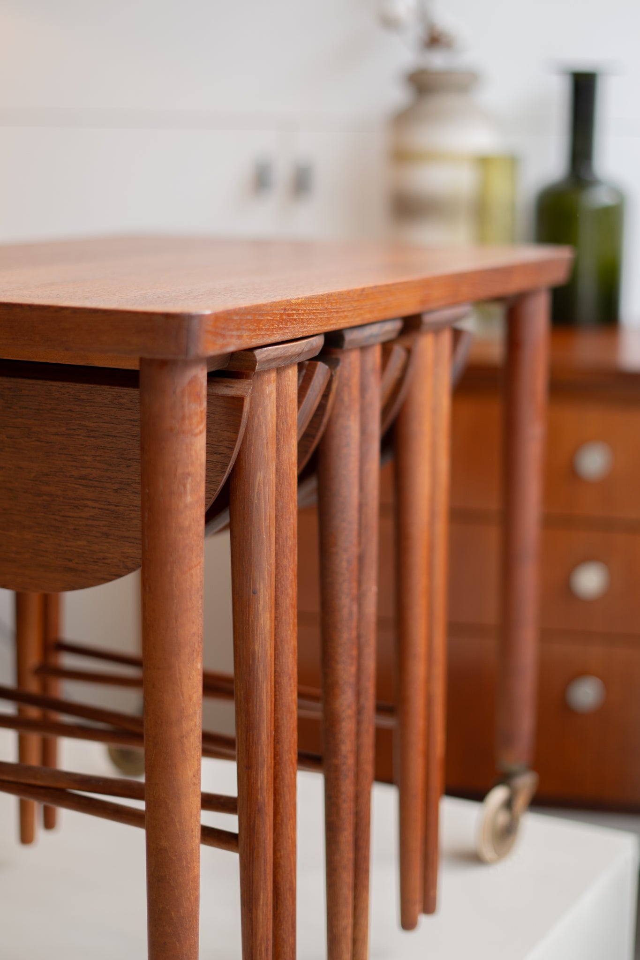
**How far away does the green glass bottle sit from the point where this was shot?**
Estimated at 2.0 m.

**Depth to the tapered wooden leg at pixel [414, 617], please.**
1.3 m.

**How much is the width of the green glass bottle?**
I'd say 0.1 m.

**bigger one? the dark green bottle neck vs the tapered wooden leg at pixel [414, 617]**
Looks like the tapered wooden leg.

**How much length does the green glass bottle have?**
My estimate is 0.3 m.

